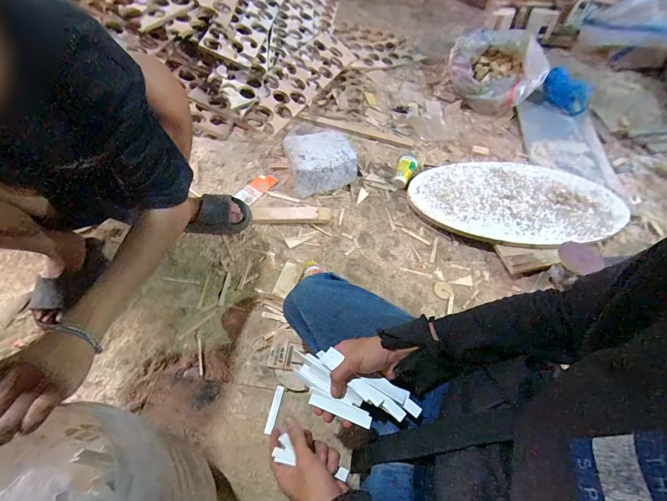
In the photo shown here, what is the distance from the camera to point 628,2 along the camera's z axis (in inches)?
54.13

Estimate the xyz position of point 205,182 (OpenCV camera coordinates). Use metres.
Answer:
(-0.379, -0.201, 0.943)

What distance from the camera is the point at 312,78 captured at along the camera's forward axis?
114.3cm

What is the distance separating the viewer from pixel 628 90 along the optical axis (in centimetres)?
136.9

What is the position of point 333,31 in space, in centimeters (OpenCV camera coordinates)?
(0.1, -97.8, 142.0)

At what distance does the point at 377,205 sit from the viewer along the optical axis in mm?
933

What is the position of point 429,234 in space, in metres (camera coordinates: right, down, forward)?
(0.268, -0.046, 0.891)

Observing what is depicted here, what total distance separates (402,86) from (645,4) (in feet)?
3.702

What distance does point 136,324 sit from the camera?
2.266ft

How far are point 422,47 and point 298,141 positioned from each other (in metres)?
1.054

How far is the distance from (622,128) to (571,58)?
1.430ft

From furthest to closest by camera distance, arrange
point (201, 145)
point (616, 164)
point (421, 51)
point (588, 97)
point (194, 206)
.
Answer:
point (421, 51)
point (588, 97)
point (616, 164)
point (201, 145)
point (194, 206)

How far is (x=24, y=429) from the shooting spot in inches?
12.30

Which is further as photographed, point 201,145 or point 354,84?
point 354,84

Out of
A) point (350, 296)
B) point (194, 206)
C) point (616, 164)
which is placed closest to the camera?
point (350, 296)

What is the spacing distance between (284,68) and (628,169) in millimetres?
1276

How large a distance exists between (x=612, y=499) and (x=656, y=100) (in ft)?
5.750

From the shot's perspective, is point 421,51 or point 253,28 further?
point 421,51

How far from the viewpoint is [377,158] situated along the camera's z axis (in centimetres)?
106.6

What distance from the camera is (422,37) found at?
5.222 ft

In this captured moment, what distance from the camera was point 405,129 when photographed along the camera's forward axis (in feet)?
3.824

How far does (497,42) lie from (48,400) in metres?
1.775

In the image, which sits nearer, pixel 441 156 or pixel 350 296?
pixel 350 296
